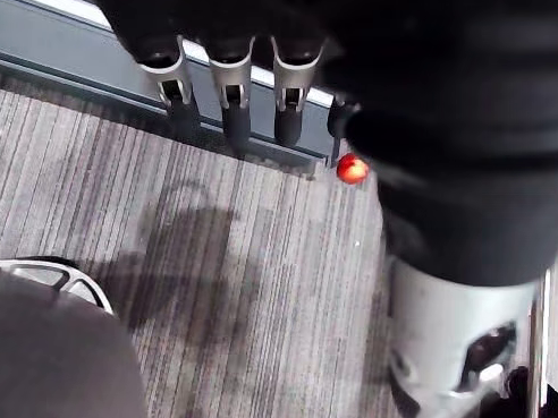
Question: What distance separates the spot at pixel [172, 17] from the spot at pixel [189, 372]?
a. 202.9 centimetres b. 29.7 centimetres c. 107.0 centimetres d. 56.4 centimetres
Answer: d.

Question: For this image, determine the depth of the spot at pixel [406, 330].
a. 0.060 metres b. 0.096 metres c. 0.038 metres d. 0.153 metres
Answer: b.

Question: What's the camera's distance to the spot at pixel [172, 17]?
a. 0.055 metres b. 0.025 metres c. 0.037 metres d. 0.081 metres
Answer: d.

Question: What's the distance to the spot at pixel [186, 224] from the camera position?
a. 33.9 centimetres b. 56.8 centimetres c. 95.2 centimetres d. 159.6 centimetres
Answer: b.

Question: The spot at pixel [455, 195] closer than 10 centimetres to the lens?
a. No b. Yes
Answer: b.

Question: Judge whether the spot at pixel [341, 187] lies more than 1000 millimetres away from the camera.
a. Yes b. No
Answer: b.

